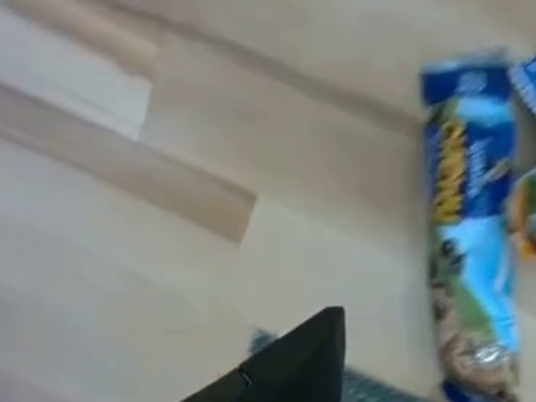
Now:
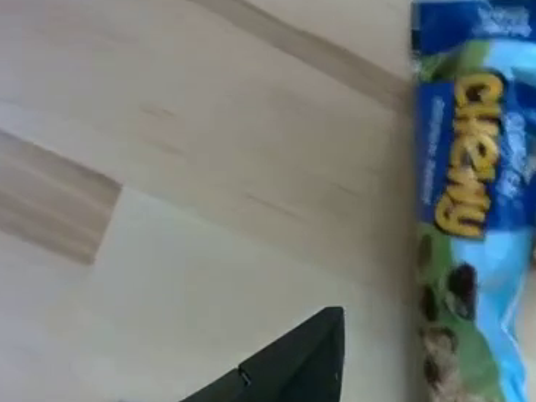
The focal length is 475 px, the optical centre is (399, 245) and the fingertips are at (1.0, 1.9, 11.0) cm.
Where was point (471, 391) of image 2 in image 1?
[465, 326]
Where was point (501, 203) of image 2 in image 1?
[468, 201]
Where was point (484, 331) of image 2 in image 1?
[470, 287]
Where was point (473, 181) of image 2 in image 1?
[452, 187]
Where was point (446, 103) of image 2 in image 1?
[435, 138]
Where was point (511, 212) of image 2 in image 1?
[478, 206]
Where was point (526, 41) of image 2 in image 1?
[481, 96]
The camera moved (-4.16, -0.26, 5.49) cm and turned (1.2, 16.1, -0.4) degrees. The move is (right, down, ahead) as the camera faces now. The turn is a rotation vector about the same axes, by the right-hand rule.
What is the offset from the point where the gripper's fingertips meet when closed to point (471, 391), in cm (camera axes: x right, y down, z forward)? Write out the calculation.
In image 1: (465, 326)
Lens distortion: small
With the camera's turn undone = (465, 326) rotated by (-1.2, -16.1, 0.4) degrees = (330, 336)
Shift in x = 330 - 471 = -141 px
Pixels from centre = 330 - 399 = -69 px
Depth = (focal length * move right - pixels from centre * move ahead) / shift = (475 * (-4.16) - (-69) * 5.49) / (-141) = (-1976 - (-378.81)) / (-141) = -1597.19 / (-141) = 11.3 cm
Right of the camera = (x - centre x) * depth / focal length = (471 - 399) * 11.3 / 475 = 1.7 cm
Down from the camera = (y - centre y) * depth / focal length = (391 - 245) * 11.3 / 475 = 3.5 cm
Offset = (right, down, depth) - fingertips = (1.7, 3.5, 11.3) - (1.0, 1.9, 11.0) = (0.7, 1.6, 0.3) cm
Is that point where the fingertips would close? maybe
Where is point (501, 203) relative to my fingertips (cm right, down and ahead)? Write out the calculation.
In image 1: (468, 201)
Lens distortion: small
With the camera's turn undone = (468, 201) rotated by (-1.2, -16.1, 0.4) degrees = (334, 211)
Shift in x = 334 - 501 = -167 px
Pixels from centre = 334 - 399 = -65 px
Depth = (focal length * move right - pixels from centre * move ahead) / shift = (475 * (-4.16) - (-65) * 5.49) / (-167) = (-1976 - (-356.85)) / (-167) = -1619.15 / (-167) = 9.7 cm
Right of the camera = (x - centre x) * depth / focal length = (501 - 399) * 9.7 / 475 = 2.1 cm
Down from the camera = (y - centre y) * depth / focal length = (203 - 245) * 9.7 / 475 = -0.9 cm
Offset = (right, down, depth) - fingertips = (2.1, -0.9, 9.7) - (1.0, 1.9, 11.0) = (1.1, -2.8, -1.3) cm
Is that point where the fingertips would close? no
